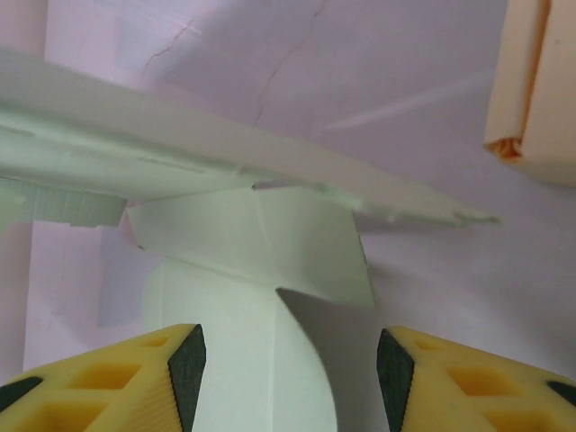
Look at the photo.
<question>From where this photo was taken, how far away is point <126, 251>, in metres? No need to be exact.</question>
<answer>roughly 0.30 m</answer>
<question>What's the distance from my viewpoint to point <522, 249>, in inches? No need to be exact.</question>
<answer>roughly 4 in</answer>
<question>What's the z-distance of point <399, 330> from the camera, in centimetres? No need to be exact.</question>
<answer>roughly 9 cm</answer>
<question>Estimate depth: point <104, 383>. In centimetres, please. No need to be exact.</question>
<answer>roughly 7 cm</answer>
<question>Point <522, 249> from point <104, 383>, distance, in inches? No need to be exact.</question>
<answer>roughly 4 in</answer>
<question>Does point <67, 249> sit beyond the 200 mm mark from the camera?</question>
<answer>yes</answer>
